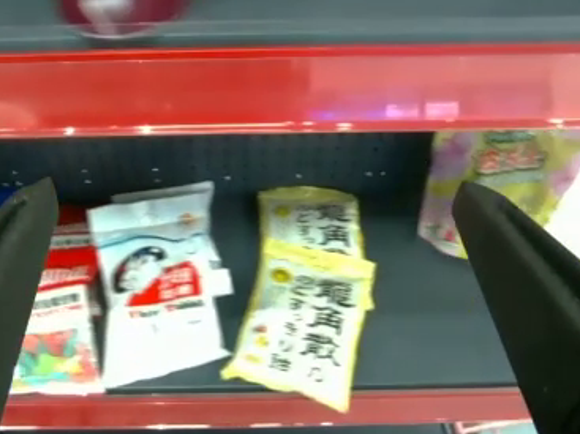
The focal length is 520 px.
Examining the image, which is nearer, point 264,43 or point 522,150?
point 264,43

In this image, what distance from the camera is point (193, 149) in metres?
0.663

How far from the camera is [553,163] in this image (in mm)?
636

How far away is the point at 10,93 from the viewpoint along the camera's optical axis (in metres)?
0.231

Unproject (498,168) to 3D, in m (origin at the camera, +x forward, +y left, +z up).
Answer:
(0.639, -0.236, 0.056)

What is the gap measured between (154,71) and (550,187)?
547mm

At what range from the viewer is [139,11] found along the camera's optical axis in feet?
0.747

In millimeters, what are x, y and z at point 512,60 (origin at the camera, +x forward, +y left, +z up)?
(258, -102, 72)

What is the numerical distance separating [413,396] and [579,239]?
30.8cm

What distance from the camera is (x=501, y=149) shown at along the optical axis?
630mm

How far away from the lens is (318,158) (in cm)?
70.1

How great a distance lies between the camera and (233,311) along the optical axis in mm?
608

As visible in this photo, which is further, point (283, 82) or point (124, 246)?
point (124, 246)

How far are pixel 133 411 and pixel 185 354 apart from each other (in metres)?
0.082

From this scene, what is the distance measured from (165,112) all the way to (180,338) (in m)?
0.373

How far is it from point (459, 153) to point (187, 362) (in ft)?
1.285

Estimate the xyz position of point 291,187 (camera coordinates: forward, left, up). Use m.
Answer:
(0.730, 0.000, 0.041)

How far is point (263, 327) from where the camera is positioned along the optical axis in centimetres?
58.0

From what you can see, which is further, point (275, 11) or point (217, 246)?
point (217, 246)

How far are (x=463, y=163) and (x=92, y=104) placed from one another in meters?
0.499

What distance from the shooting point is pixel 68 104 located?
23.7 cm
